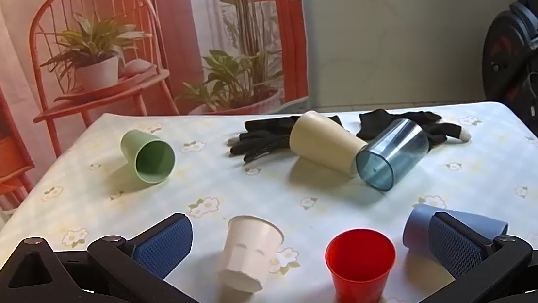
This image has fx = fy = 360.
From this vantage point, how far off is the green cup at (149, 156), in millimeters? about 540 millimeters
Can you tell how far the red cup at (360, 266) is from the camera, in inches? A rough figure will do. about 14 inches
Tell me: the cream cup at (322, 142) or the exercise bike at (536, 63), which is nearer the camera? the cream cup
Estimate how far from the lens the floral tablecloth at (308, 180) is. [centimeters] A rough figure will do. about 52 centimeters
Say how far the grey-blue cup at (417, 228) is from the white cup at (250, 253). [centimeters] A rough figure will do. about 18 centimeters
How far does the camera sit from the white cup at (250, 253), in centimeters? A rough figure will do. about 35 centimeters
